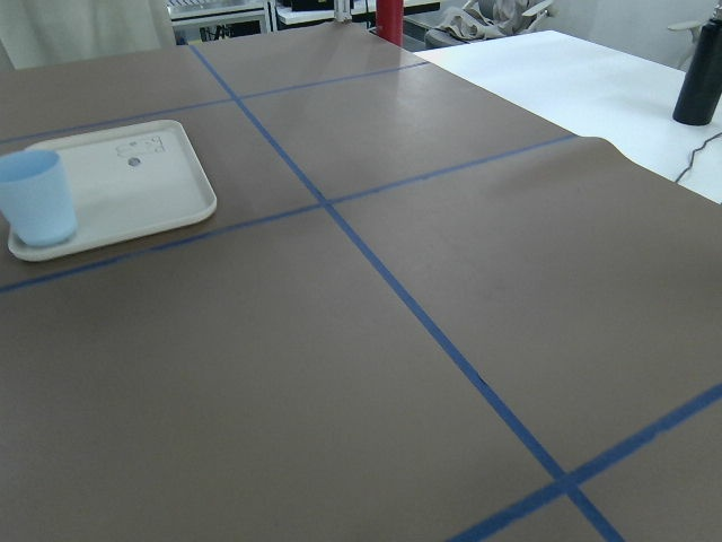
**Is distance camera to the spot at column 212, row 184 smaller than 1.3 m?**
yes

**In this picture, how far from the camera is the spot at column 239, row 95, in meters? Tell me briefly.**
0.932 m.

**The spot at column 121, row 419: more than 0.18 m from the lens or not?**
yes

